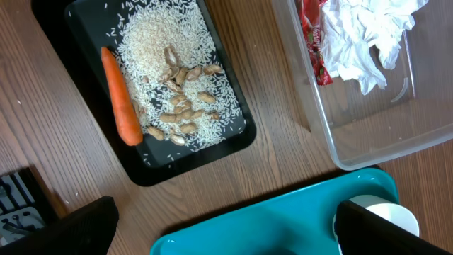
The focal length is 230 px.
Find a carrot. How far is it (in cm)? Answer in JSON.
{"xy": [128, 124], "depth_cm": 30.9}
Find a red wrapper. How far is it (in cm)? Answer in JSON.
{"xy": [324, 80], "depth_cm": 28.1}
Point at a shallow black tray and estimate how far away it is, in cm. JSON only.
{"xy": [78, 49], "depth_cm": 30.0}
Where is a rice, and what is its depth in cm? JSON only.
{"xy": [165, 23], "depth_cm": 29.6}
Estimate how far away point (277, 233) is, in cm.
38.8
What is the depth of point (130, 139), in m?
0.32
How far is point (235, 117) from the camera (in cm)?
33.5
